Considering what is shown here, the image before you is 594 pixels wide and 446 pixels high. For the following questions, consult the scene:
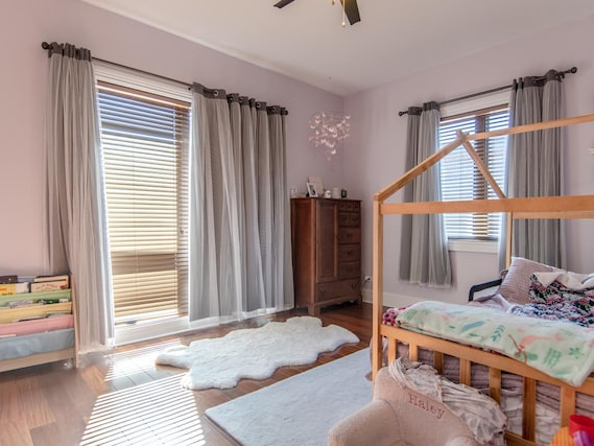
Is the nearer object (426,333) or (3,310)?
(426,333)

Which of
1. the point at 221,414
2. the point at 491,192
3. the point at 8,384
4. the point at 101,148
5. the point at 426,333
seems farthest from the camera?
the point at 491,192

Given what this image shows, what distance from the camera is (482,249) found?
3.43 m

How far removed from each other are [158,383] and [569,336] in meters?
2.17

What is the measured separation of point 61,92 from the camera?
2.60 metres

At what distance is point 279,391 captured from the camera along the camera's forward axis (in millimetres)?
2102

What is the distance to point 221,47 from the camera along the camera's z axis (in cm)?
347

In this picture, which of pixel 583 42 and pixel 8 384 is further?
pixel 583 42

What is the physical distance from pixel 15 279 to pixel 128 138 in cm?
133

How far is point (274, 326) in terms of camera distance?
131 inches

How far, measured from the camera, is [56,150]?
258cm

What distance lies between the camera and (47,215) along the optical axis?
2584mm

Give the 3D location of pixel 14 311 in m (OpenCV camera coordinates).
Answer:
(-1.81, 0.57, 2.36)

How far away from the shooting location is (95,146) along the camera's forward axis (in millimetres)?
2738

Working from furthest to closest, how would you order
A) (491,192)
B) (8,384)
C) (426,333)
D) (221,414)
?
(491,192), (8,384), (221,414), (426,333)

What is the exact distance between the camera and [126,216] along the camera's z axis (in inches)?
119

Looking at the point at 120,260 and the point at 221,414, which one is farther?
the point at 120,260

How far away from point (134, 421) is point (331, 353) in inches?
54.3

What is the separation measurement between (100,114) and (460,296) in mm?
3656

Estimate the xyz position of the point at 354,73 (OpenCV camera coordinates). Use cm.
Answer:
(64, -166, 399)

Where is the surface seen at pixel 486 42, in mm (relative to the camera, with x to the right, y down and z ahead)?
(1752, -1663, 3257)

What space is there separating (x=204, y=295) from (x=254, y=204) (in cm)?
99

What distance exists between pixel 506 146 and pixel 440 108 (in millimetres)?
861
